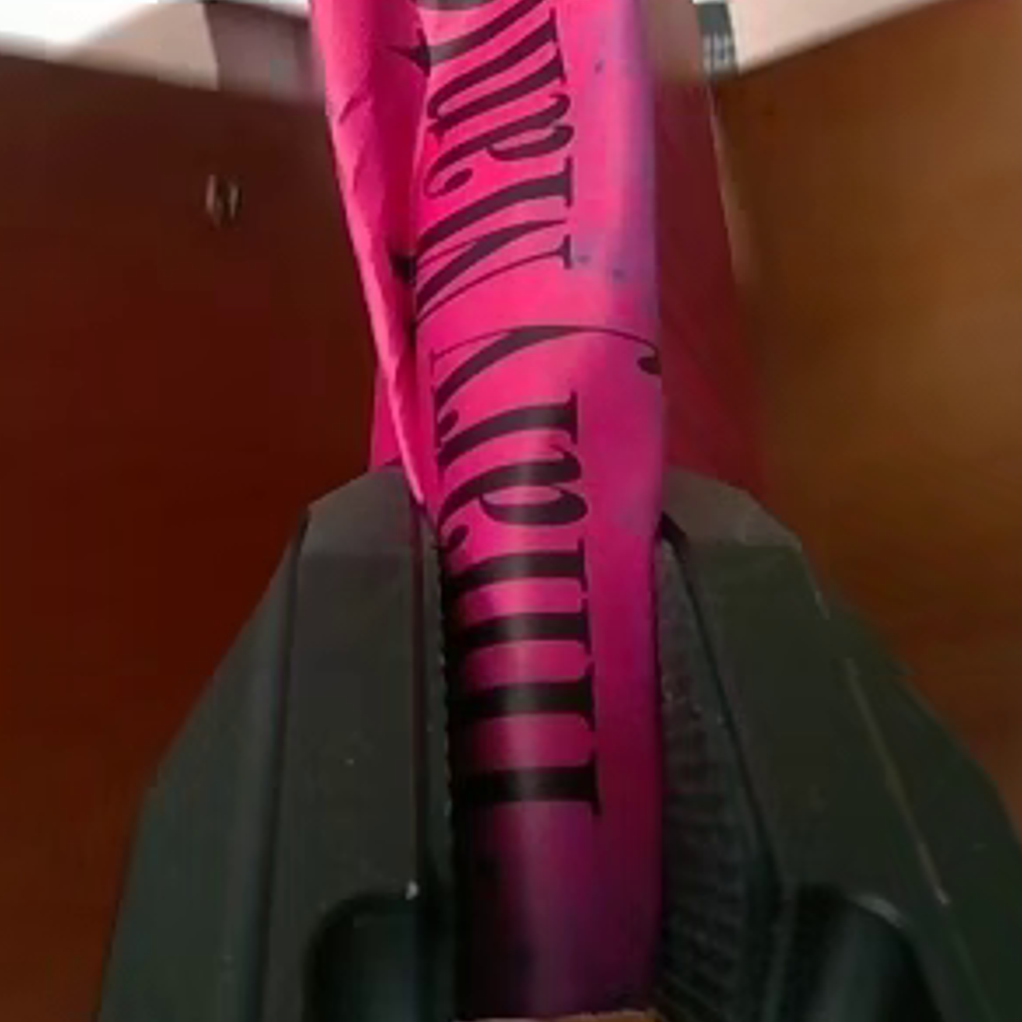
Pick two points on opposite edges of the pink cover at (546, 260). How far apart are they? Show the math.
Actual size ≈ 1.8 cm
Edge pixels: (367, 292), (653, 242)
Size in pixels = √((653 - 367)² + (292 - 242)²) = 290 px
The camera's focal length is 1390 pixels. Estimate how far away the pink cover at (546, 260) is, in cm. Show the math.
Depth = focal length × actual size / size in pixels = 1390 × 1.8 / 290 = 8.6 cm
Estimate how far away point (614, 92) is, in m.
0.085
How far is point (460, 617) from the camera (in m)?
0.079
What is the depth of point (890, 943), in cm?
6.1
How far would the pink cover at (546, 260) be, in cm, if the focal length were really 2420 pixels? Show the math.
Depth = focal length × actual size / size in pixels = 2420 × 1.8 / 290 = 15.0 cm
